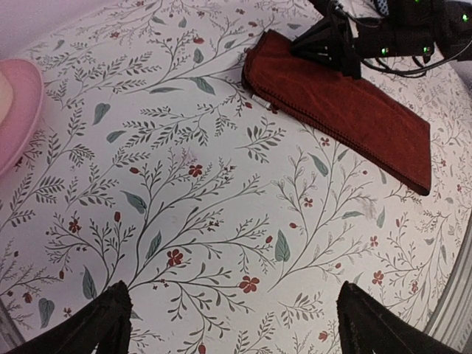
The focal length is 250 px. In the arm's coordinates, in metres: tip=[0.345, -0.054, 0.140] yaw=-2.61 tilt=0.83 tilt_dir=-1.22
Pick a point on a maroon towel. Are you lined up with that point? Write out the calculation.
Maroon towel: pixel (346, 110)
Spot straight below the gripper: (206, 280)
Gap right in the picture ≈ 0.186 m
Gap up in the picture ≈ 0.211 m
Picture right, in the arm's axes = (cos(yaw), sin(yaw)) = (cos(-2.61), sin(-2.61)) = (-0.862, -0.507)
Picture up, in the arm's axes = (-sin(yaw), cos(yaw)) = (0.507, -0.862)
Move = gap right × picture right + gap up × picture up = 0.186 × (-0.862, -0.507) + 0.211 × (0.507, -0.862) = (-0.053, -0.276) m
Target = tip + move = (0.345, -0.054) + (-0.053, -0.276) = (0.292, -0.330) m
Length of the move = √((-0.053)² + (-0.276)²) = 0.281 m
Lined up (within 0.02 m)? 0.281 ≥ 0.02, so no
